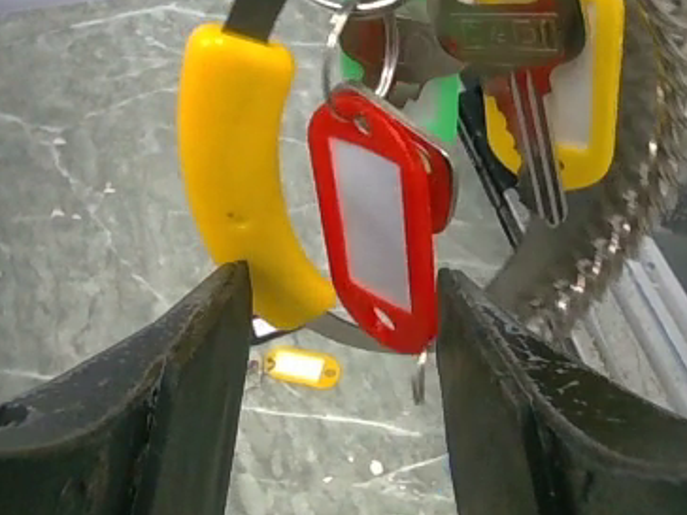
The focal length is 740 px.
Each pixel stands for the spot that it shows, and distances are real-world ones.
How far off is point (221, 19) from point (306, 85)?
5.07 inches

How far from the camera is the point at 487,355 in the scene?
0.326 feet

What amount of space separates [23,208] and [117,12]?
249 millimetres

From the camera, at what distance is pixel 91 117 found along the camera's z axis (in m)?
0.61

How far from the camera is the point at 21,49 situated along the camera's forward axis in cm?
67.0

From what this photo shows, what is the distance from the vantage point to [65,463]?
60mm

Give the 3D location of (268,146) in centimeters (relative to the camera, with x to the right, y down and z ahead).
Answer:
(-1.2, -1.9, 12.3)

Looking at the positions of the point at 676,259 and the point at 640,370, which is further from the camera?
the point at 676,259

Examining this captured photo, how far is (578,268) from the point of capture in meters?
0.15

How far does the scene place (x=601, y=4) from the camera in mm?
109

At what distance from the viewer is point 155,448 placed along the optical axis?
0.09 m

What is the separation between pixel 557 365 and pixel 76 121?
1.933ft

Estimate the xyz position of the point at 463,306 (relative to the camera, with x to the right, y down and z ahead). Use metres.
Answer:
(0.019, 0.008, 0.121)

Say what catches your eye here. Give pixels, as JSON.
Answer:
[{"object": "stiff yellow band", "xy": [234, 159]}]

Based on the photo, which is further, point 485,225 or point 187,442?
point 485,225

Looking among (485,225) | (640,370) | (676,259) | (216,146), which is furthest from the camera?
(676,259)

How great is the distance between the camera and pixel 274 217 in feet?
0.44
